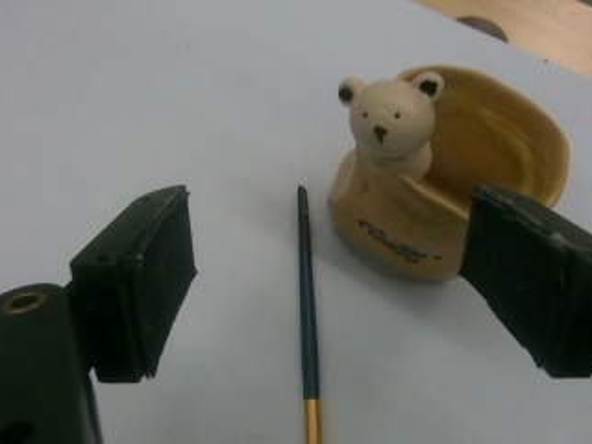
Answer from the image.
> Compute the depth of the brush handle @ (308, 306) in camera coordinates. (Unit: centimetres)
Somewhere near 19.9 cm.
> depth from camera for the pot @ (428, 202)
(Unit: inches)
Its depth is about 5.6 in.
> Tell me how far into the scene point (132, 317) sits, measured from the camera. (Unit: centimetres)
Close to 7.1 cm.
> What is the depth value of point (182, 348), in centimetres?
Depth: 19.3 cm.
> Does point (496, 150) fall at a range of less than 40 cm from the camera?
yes
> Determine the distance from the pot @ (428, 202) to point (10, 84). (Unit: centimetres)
Somewhere around 26.4 cm.
